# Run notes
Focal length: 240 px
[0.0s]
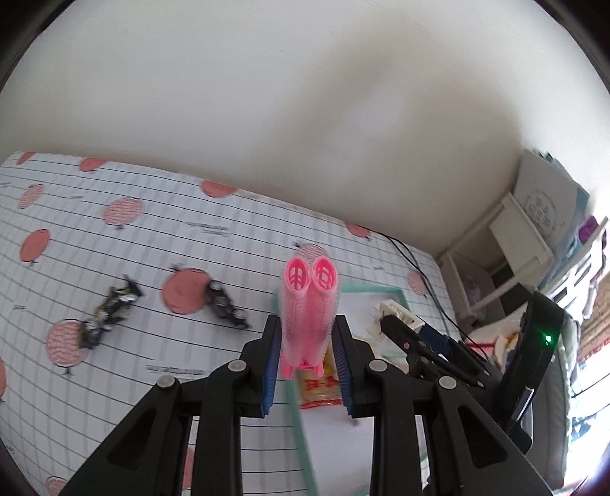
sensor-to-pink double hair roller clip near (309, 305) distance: 0.102 m
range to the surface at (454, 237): 0.593 m
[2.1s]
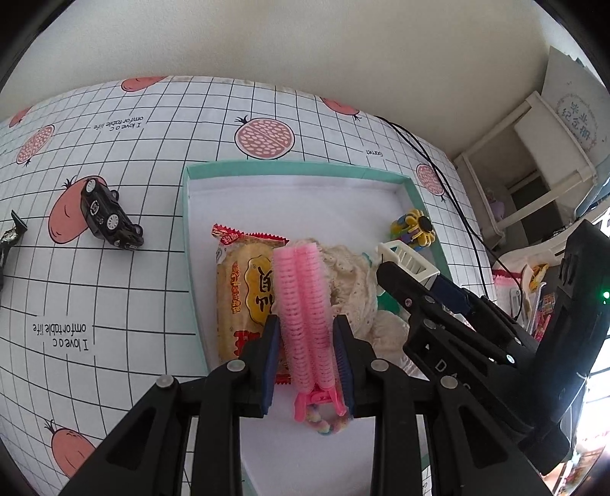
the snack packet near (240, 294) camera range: 0.129 m
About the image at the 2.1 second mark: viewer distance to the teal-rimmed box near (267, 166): 0.177 m
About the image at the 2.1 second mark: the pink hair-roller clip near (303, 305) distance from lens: 0.116 m
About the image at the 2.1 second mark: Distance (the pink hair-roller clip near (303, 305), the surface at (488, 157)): 0.626 m
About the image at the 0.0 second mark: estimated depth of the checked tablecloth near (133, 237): 0.273 m
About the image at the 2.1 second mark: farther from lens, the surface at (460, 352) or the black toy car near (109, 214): the black toy car near (109, 214)
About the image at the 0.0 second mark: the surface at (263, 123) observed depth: 0.369 m
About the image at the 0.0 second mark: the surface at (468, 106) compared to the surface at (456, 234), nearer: the surface at (468, 106)
